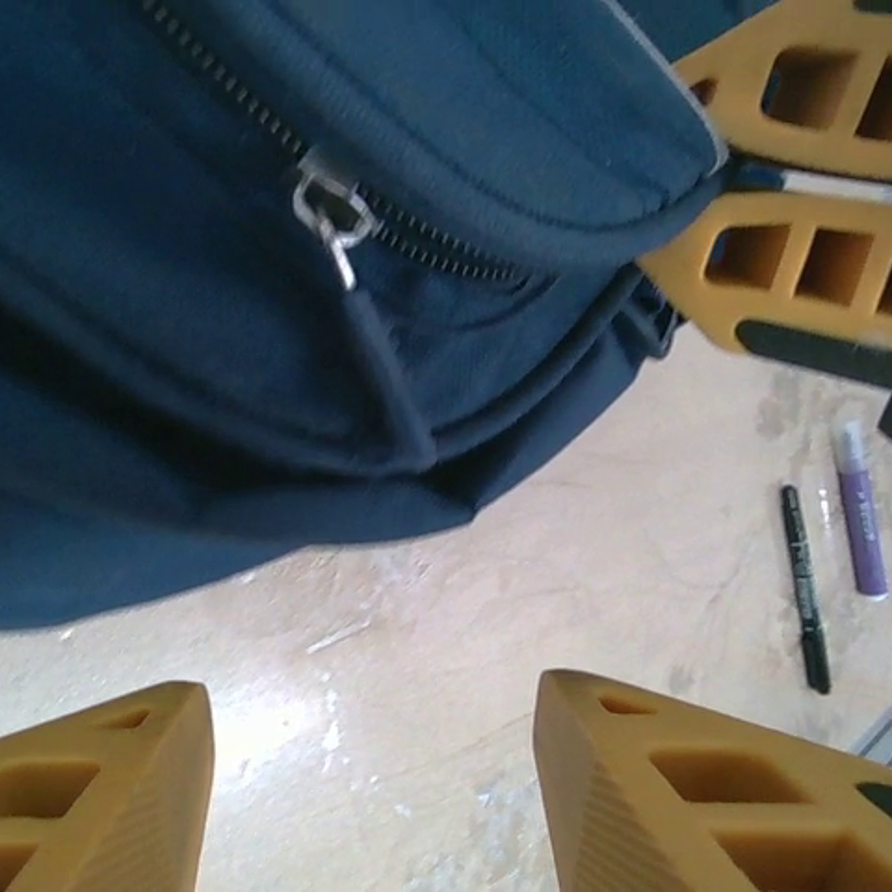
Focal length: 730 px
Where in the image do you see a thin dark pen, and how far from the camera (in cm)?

column 805, row 586, 43.6 cm

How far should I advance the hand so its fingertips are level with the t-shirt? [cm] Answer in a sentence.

I can't spot any t-shirt.

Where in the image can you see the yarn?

I don't see the yarn anywhere in the frame.

